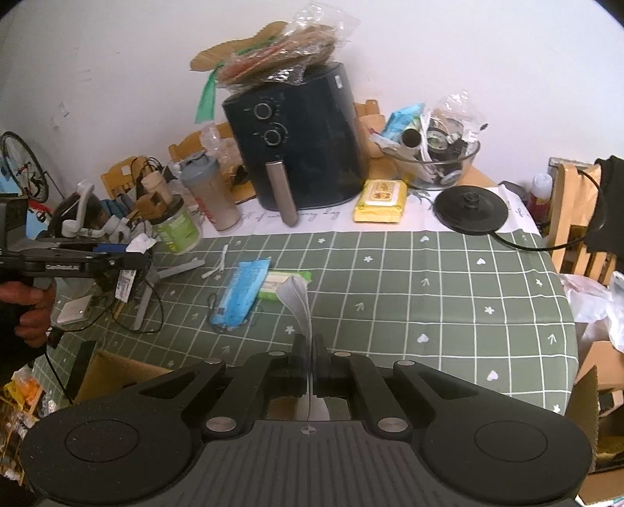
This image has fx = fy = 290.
Input: When pixel columns are numbered from the right, which object has the smaller column index, the shaker bottle at (200, 176) or the black air fryer?
Output: The black air fryer.
Input: If the frame were rotated by one half-turn, where would the black air fryer sit relative to the shaker bottle at (200, 176), left or right?
Output: Left.
